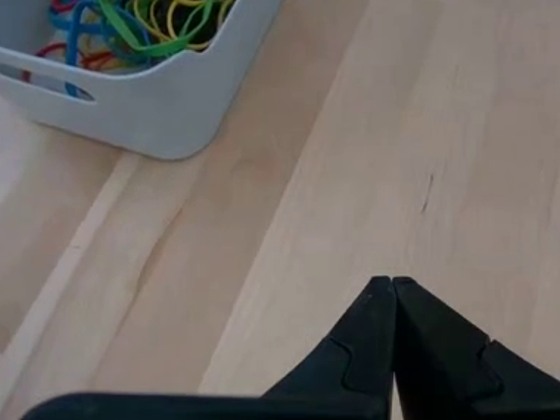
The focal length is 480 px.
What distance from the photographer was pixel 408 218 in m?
0.248

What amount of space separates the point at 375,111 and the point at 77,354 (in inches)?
7.94

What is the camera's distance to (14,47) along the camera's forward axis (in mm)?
293

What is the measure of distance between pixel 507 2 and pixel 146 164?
0.254 meters

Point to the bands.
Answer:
(159, 0)

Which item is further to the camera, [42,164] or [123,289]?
[42,164]

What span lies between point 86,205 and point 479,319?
0.213 m

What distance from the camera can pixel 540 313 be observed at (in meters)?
0.221

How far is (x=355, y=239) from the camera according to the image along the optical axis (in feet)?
0.807

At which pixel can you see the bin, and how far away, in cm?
(152, 102), 21.9 cm

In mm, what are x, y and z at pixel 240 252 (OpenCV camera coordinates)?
(-19, 22, 249)

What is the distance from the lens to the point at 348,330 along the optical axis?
7.6 cm

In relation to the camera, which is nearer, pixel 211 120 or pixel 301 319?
pixel 301 319

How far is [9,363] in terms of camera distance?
236mm

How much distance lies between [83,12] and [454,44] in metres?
0.222

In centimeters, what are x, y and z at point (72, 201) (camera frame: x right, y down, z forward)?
(-11.0, -0.5, 26.9)

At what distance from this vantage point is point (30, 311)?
0.246 m

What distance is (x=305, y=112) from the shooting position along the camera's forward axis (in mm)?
281

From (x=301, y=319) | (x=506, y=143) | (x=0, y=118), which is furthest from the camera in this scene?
(x=0, y=118)
